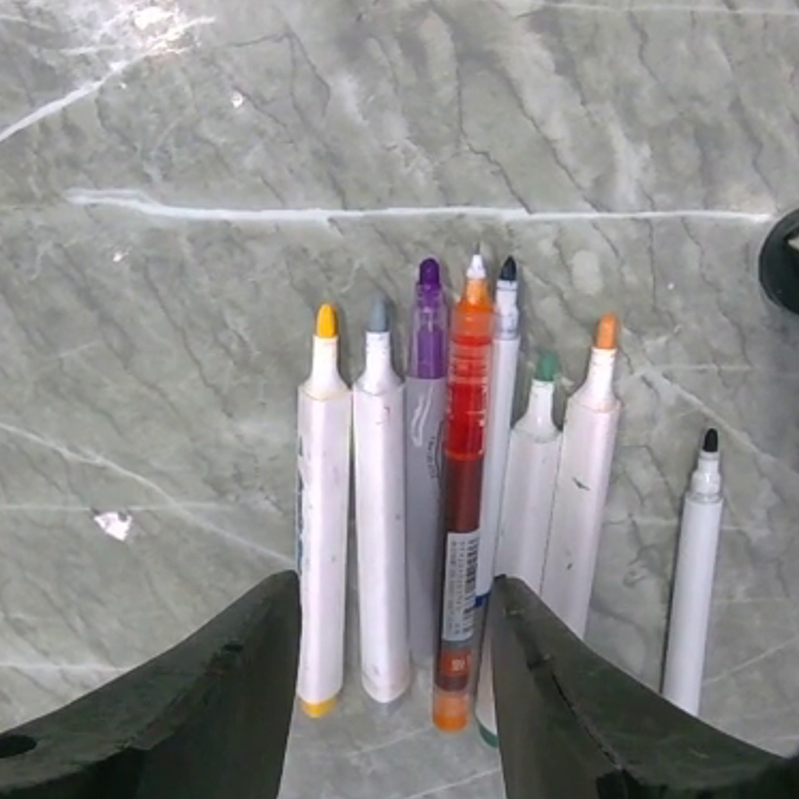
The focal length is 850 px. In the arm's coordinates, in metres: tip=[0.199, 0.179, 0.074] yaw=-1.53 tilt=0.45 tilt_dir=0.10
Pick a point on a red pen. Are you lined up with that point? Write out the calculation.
Red pen: at (470, 365)
Spot straight below the gripper: (408, 467)
Error right in the image ≈ 0.014 m
Error up in the image ≈ 0.027 m
Image right, in the arm's axes = (cos(yaw), sin(yaw)) = (cos(-1.53), sin(-1.53)) = (0.041, -0.999)
Image up, in the arm's axes = (-sin(yaw), cos(yaw)) = (0.999, 0.041)
Move = error right × image right + error up × image up = 0.014 × (0.041, -0.999) + 0.027 × (0.999, 0.041) = (0.028, -0.013) m
Target = tip + move = (0.199, 0.179) + (0.028, -0.013) = (0.227, 0.166) m
Distance to move = √(0.028² + (-0.013)²) = 0.031 m
Lined up (within 0.02 m)? 0.031 ≥ 0.02, so no
